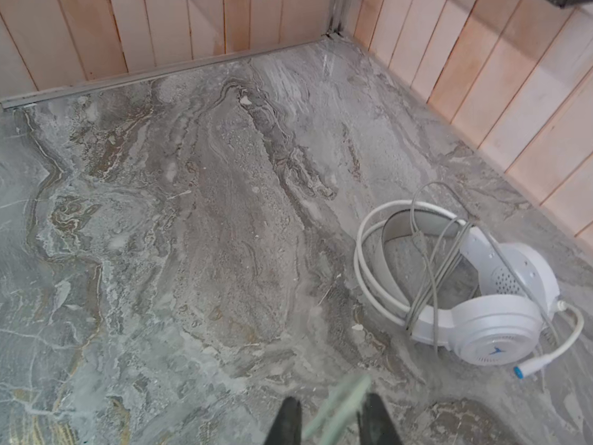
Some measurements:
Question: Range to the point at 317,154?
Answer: 54.2 cm

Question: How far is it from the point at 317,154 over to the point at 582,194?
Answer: 41.9 cm

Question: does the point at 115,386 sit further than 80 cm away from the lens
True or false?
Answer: False

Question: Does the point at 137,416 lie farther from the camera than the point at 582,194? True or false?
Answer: False

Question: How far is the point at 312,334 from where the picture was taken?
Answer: 38.8 cm

